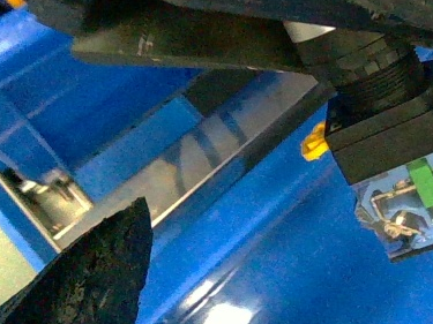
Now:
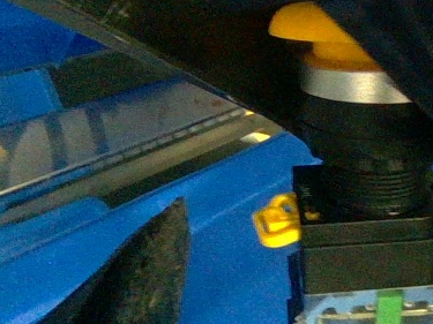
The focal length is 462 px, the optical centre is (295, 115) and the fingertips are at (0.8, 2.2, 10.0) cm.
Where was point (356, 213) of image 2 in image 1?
[364, 115]
